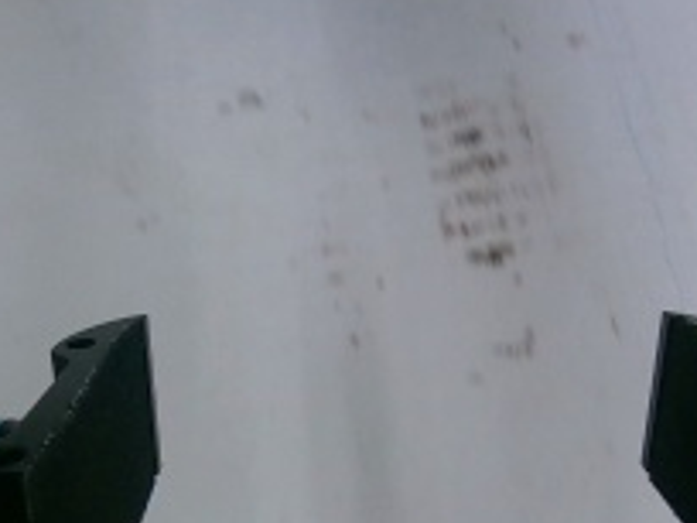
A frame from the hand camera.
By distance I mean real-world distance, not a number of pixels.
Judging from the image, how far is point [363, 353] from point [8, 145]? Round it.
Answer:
I get 0.15 meters.
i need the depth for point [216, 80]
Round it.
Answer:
The depth is 0.28 meters.
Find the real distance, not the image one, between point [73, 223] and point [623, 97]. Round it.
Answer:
Just about 0.20 meters.
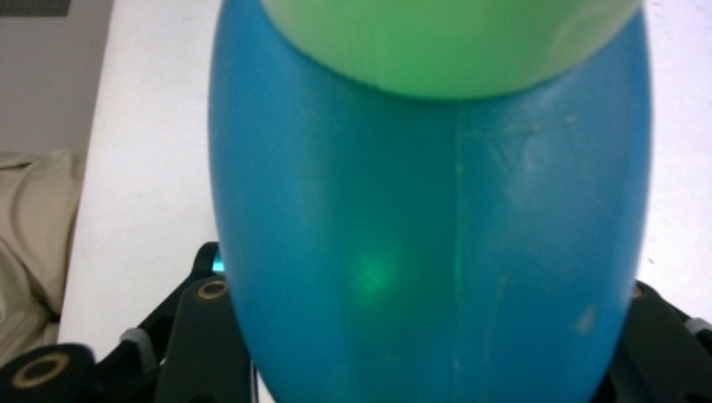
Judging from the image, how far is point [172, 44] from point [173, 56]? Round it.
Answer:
I get 0.01 meters.
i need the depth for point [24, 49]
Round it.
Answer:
The depth is 1.05 meters.
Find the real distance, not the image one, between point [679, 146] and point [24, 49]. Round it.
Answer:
Just about 1.48 meters.
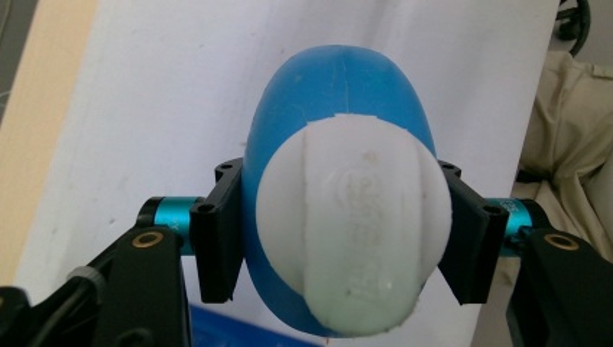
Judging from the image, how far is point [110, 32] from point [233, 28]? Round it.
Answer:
I get 0.15 meters.
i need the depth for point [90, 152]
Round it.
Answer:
The depth is 0.36 meters.
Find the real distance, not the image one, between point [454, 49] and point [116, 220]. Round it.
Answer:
Just about 0.42 meters.
